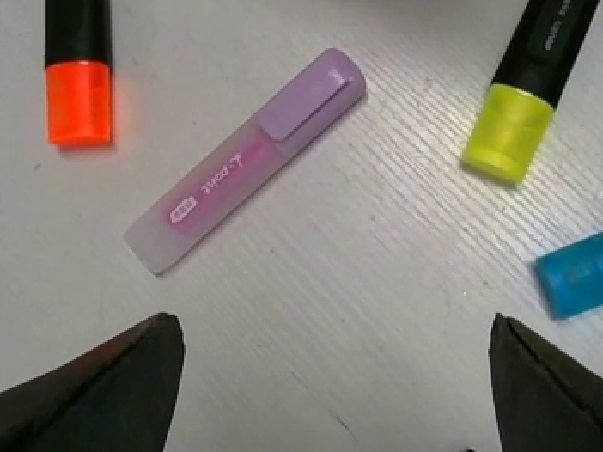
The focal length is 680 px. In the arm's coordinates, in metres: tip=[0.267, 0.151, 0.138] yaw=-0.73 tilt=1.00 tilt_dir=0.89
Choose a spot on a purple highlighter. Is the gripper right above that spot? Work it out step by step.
Purple highlighter: at (330, 85)
Going straight down, the gripper lands at: (371, 332)
Offset right in the picture ≈ -0.017 m
Offset up in the picture ≈ 0.098 m
Picture right, in the arm's axes = (cos(yaw), sin(yaw)) = (cos(-0.73), sin(-0.73)) = (0.745, -0.667)
Picture up, in the arm's axes = (-sin(yaw), cos(yaw)) = (0.667, 0.745)
Move = offset right × picture right + offset up × picture up = -0.017 × (0.745, -0.667) + 0.098 × (0.667, 0.745) = (0.053, 0.084) m
Goal = tip + move = (0.267, 0.151) + (0.053, 0.084) = (0.320, 0.235) m
Length of the move = √(0.053² + 0.084²) = 0.099 m
Lined up (within 0.02 m)? 0.099 ≥ 0.02, so no
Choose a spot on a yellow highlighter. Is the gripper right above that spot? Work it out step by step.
Yellow highlighter: at (528, 85)
Going straight down, the gripper lands at: (371, 332)
Offset right in the picture ≈ 0.061 m
Offset up in the picture ≈ 0.096 m
Picture right, in the arm's axes = (cos(yaw), sin(yaw)) = (cos(-0.73), sin(-0.73)) = (0.745, -0.667)
Picture up, in the arm's axes = (-sin(yaw), cos(yaw)) = (0.667, 0.745)
Move = offset right × picture right + offset up × picture up = 0.061 × (0.745, -0.667) + 0.096 × (0.667, 0.745) = (0.109, 0.031) m
Goal = tip + move = (0.267, 0.151) + (0.109, 0.031) = (0.376, 0.182) m
Length of the move = √(0.109² + 0.031²) = 0.113 m
Lined up (within 0.02 m)? 0.113 ≥ 0.02, so no
